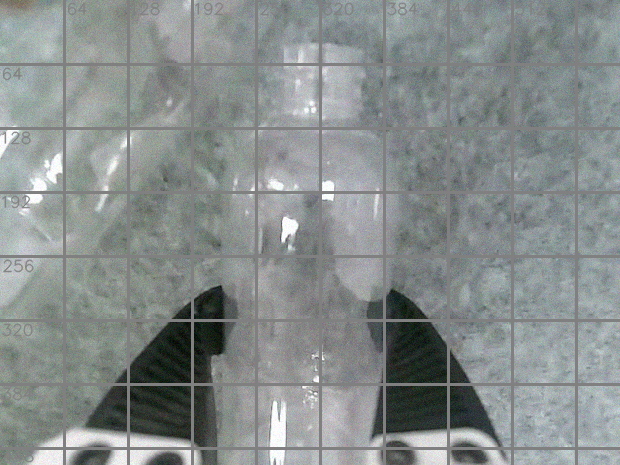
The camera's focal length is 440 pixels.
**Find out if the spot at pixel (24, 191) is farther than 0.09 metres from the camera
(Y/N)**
Y

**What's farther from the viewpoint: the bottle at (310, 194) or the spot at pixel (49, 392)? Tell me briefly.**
The spot at pixel (49, 392).

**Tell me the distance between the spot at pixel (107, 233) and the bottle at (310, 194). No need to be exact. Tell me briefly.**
That's roughly 0.06 metres.

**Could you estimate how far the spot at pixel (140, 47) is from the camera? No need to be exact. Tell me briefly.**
0.11 metres.

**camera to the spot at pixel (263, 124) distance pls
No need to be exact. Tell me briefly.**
Close to 0.11 metres.

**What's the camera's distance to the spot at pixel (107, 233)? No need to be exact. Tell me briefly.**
It's roughly 0.12 metres from the lens.

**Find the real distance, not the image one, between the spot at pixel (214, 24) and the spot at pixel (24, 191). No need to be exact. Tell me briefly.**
Best guess: 0.07 metres.

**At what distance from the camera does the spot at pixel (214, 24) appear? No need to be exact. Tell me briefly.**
Estimated at 0.11 metres.

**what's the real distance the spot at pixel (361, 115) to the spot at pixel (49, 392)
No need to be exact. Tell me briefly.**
Best guess: 0.13 metres.

